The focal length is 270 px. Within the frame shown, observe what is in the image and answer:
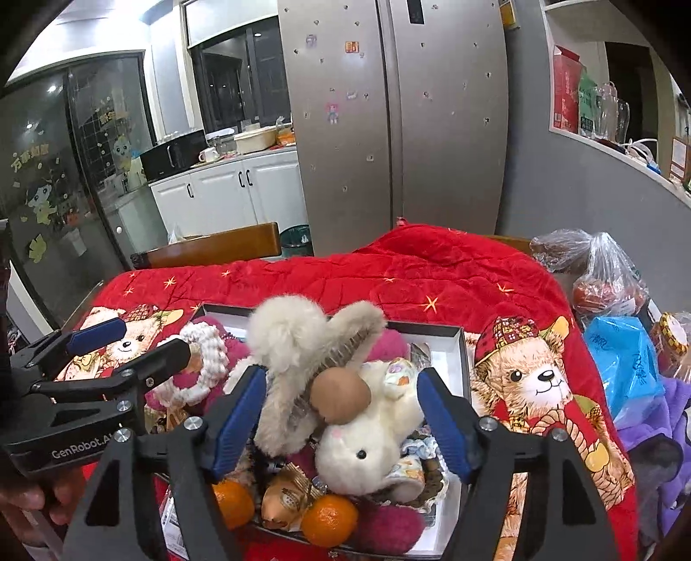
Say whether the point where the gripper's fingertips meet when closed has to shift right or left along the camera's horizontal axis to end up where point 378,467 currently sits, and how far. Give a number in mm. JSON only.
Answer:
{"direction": "right", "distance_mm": 21}

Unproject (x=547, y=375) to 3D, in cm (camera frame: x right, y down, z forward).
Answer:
(20.8, 7.8, 19.7)

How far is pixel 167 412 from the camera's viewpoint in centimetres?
16.7

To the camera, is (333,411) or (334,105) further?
(334,105)

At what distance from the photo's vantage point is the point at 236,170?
1448 mm

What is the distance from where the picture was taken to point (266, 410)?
0.140 m

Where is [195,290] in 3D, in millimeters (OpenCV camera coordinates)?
(-242, -12, 399)

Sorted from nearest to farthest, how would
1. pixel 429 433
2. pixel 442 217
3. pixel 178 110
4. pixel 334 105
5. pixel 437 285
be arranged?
pixel 429 433
pixel 437 285
pixel 334 105
pixel 442 217
pixel 178 110

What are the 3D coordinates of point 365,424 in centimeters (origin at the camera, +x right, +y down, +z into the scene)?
(1.5, 7.4, 14.3)

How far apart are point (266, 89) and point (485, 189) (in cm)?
165.0

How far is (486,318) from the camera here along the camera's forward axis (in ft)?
0.918

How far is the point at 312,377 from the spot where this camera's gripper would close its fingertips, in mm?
29

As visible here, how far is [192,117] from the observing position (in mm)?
1484

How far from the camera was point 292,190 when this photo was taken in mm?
1510

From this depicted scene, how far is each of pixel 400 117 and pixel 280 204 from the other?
0.978m

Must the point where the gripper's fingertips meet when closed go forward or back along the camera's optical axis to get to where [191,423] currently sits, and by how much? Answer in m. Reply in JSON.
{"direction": "back", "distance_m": 0.058}

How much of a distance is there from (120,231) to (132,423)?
7.021 feet

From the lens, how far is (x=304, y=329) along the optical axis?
5.85 inches

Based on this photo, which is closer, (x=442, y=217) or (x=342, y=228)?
(x=442, y=217)

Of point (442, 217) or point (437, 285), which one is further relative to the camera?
point (442, 217)

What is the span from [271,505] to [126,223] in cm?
222.3

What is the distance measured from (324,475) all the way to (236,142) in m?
1.840

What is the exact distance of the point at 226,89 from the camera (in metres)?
1.452

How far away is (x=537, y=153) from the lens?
0.669 metres

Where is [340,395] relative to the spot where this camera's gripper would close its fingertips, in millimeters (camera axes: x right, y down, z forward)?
(-1, 18, 13)

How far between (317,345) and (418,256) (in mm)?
289

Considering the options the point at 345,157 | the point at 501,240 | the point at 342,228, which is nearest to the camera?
the point at 501,240
